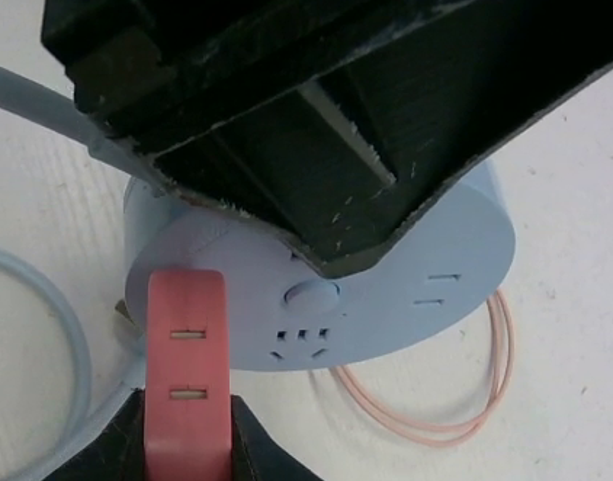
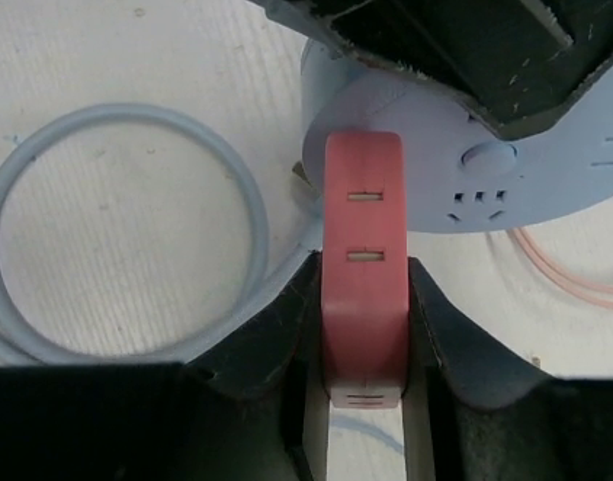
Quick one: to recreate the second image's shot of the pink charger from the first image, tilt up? No
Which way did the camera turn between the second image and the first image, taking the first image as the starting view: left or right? Left
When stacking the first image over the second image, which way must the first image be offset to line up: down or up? Up
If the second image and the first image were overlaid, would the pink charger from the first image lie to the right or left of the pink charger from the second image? Left
